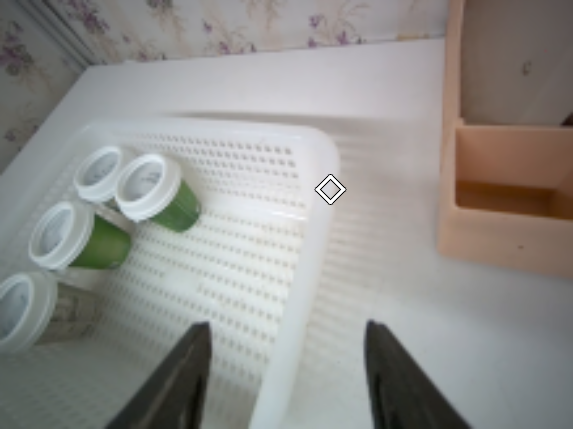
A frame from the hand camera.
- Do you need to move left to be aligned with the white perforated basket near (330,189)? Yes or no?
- no
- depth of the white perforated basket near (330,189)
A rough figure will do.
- 8 in
